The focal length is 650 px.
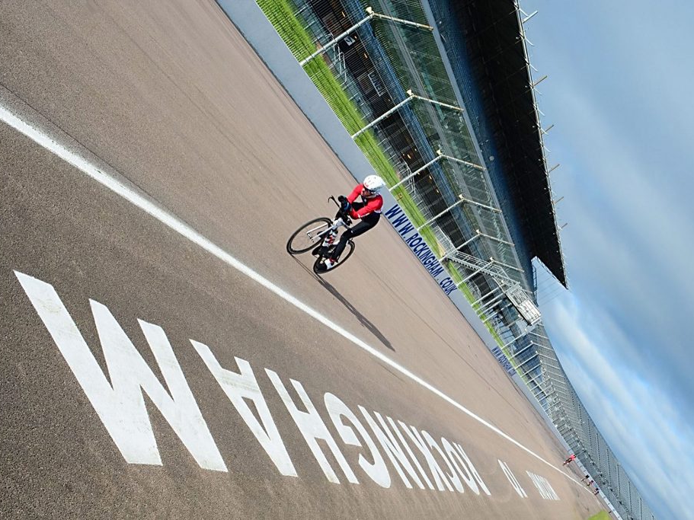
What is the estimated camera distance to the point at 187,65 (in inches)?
412

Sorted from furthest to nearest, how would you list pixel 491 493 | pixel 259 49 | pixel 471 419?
pixel 259 49, pixel 471 419, pixel 491 493

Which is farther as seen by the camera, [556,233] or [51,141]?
[556,233]

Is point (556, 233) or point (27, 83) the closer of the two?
point (27, 83)

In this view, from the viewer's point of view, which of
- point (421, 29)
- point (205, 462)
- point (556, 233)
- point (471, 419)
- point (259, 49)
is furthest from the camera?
point (556, 233)

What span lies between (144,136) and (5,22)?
5.54 feet

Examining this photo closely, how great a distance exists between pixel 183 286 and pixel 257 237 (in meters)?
2.95

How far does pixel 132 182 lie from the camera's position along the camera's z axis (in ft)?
20.1

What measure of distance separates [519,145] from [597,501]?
21.0 metres

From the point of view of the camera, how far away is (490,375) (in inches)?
1074

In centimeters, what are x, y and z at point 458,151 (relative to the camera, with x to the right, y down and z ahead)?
(473, -460, 2756)

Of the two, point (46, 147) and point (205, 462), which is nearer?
point (205, 462)

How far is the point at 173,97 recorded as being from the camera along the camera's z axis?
29.2 ft

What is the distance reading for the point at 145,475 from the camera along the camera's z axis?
3565 millimetres

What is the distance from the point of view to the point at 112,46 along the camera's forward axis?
26.0ft

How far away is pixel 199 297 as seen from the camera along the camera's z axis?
563cm

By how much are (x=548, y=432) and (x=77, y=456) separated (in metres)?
39.9

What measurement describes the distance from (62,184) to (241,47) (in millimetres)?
12568

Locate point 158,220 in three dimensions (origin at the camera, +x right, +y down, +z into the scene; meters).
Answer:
(-1.72, -0.36, 5.98)

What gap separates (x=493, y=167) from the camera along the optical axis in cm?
3417

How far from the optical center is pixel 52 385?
3.44 meters

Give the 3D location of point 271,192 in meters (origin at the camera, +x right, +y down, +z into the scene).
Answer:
(-1.20, -1.08, 10.46)

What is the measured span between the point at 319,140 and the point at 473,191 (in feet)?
40.2
